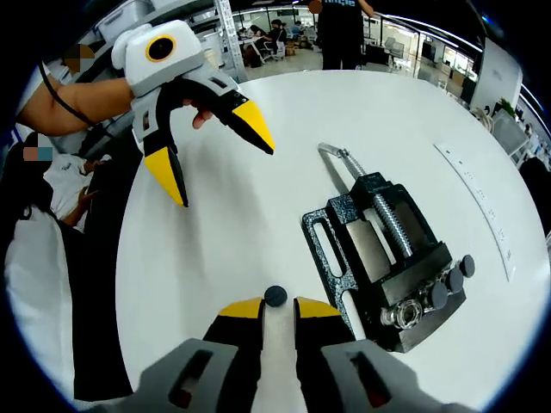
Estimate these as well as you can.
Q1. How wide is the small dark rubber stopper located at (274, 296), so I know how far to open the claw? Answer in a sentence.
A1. The estimated width of the small dark rubber stopper located at (274, 296) is 1.8 cm.

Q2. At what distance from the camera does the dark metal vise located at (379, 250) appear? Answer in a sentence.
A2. The distance between the camera and the dark metal vise located at (379, 250) comes out to 13.4 cm.

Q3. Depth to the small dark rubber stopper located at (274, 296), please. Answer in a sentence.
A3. The small dark rubber stopper located at (274, 296) has a depth from the camera of 13.7 cm.

